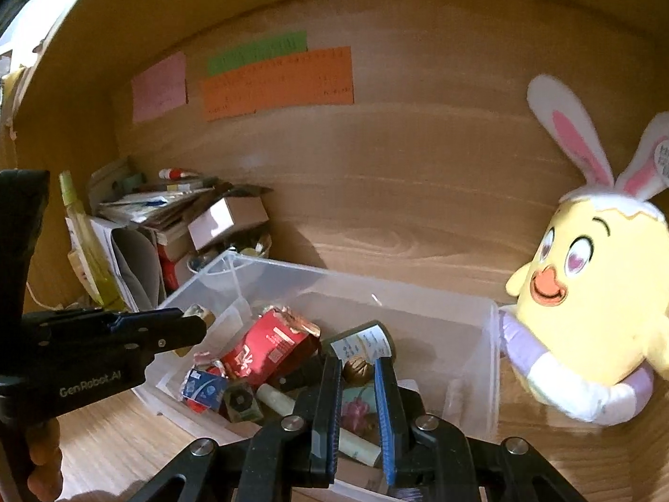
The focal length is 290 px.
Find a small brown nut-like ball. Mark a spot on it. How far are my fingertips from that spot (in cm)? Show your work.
Where the fingertips would meet: pixel (356, 376), depth ≈ 12.9 cm
Small brown nut-like ball: pixel (358, 372), depth ≈ 13.0 cm
Ahead = object depth − fingertip depth = 13.0 − 12.9 = 0.1 cm
Right of the fingertips ≈ 0.1 cm
Down from the fingertips ≈ -0.1 cm
Straight-line distance = √(ahead² + right² + down²) = √(0.1² + 0.1² + (-0.1)²) = 0.2 cm
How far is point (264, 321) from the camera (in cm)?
26.6
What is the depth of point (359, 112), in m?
0.253
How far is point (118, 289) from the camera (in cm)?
32.8
